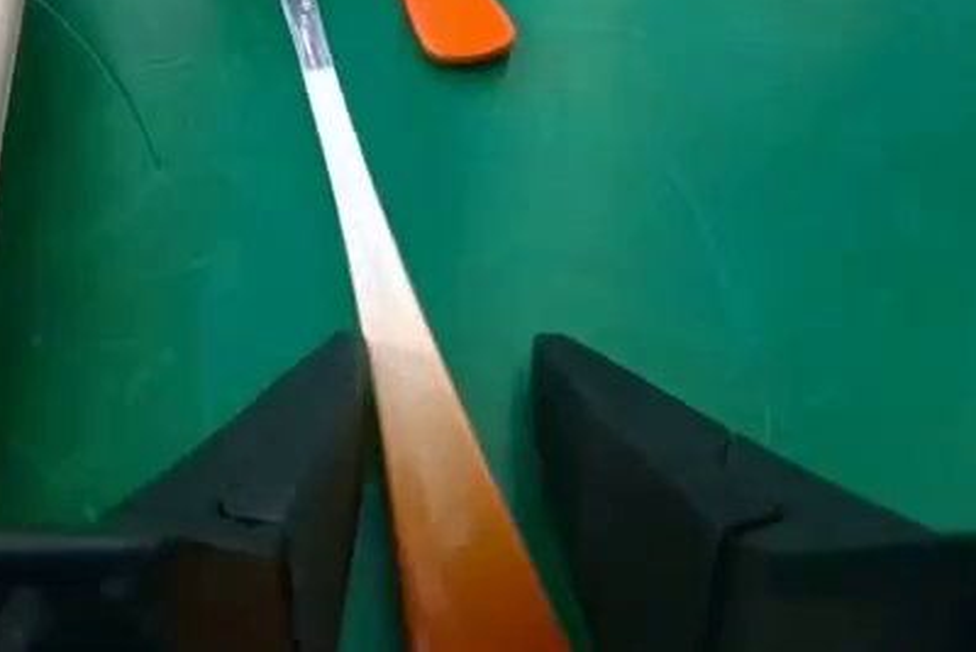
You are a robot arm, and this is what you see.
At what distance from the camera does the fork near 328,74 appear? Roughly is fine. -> 0.14 m
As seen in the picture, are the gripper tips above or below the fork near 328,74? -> below
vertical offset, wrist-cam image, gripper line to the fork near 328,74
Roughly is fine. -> 0.03 m up
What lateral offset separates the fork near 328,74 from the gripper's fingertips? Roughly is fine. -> 0.02 m to the left
